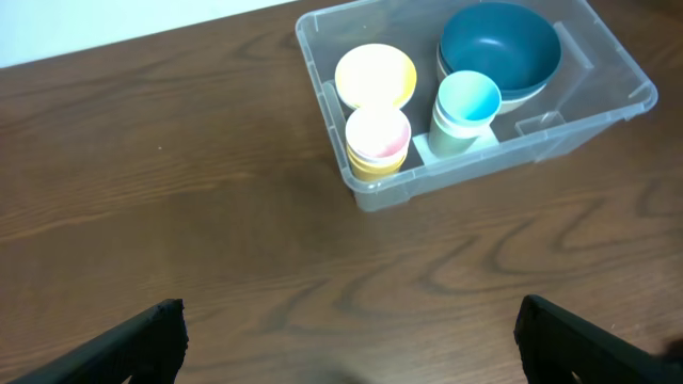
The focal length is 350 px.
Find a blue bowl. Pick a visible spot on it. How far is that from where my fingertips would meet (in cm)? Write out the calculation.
Where the fingertips would meet: pixel (340, 315), depth ≈ 9.5 cm
Blue bowl: pixel (498, 38), depth ≈ 54.0 cm
Forward = object depth − fingertip depth = 54.0 − 9.5 = 44.5 cm
Right of the fingertips ≈ 24.4 cm
Down from the fingertips ≈ -27.5 cm
Total distance = √(forward² + right² + down²) = √(44.5² + 24.4² + (-27.5)²) = 57.7 cm
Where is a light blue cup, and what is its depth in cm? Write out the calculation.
Pixel: (467, 102)
Edges: (434, 108), (490, 123)
Size in the image = √((490 − 434)² + (123 − 108)²) = 58 px
Physical size ≈ 6.8 cm
Distance = focal length × physical size ÷ size in the image = 350 × 6.8 ÷ 58 = 41.0 cm
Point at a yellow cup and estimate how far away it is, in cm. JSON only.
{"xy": [368, 172], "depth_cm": 41.4}
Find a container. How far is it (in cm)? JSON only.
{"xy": [601, 91], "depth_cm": 45.5}
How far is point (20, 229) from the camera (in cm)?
51.8
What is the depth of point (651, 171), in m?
0.510
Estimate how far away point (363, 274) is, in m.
0.472
